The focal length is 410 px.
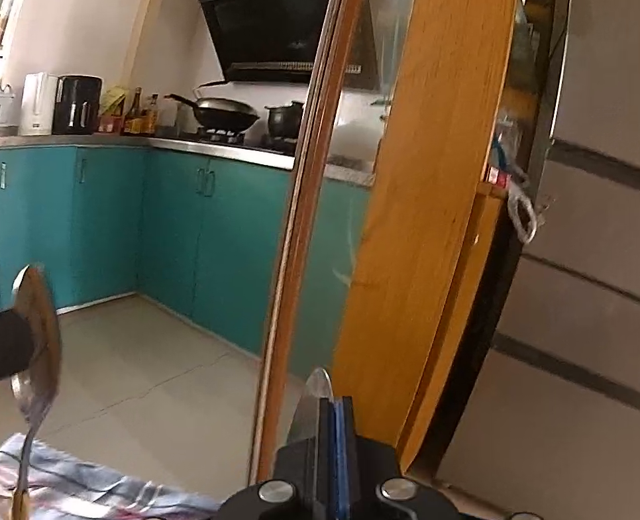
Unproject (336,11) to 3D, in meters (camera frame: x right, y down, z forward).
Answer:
(0.021, -0.374, 0.529)

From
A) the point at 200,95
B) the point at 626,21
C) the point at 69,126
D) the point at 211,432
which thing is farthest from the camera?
the point at 200,95

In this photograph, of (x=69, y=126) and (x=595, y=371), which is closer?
(x=595, y=371)

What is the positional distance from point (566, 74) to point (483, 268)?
0.52 meters

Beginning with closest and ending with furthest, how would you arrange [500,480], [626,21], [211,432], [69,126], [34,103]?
[626,21] < [500,480] < [211,432] < [34,103] < [69,126]

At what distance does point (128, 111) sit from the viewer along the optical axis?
194.6 cm

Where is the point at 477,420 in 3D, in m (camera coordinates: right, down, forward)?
(0.408, 0.410, 0.940)

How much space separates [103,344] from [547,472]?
1.59 meters

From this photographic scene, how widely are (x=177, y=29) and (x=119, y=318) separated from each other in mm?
1722

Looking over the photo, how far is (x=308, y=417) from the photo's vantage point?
0.11m

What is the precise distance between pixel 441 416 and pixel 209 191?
46.14 inches

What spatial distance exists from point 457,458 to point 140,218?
1665 millimetres

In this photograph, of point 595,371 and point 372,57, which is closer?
point 595,371

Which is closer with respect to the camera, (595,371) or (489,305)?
(595,371)

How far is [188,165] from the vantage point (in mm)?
1607

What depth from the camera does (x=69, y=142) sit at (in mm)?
1379

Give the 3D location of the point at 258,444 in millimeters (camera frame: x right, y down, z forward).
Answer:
(-120, 349, 714)

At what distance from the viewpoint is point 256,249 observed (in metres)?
1.48

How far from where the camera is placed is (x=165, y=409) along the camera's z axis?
3.809 feet

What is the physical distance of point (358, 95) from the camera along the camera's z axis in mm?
1755

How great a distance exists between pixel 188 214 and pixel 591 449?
1643 mm

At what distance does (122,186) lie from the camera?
167.5cm

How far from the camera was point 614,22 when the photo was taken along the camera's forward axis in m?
0.65
